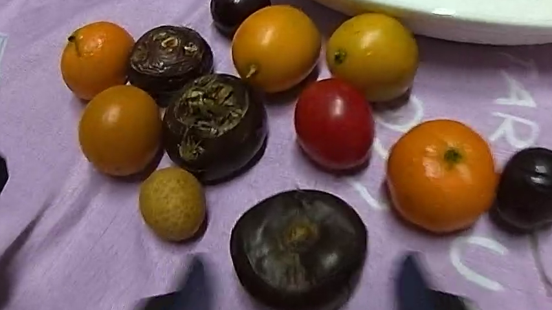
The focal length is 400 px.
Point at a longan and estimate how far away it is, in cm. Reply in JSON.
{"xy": [172, 203], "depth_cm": 13.0}
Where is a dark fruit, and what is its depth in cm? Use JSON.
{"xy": [299, 251], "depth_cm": 10.9}
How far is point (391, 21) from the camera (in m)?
0.146
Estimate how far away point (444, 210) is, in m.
0.118
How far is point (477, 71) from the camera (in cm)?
17.0
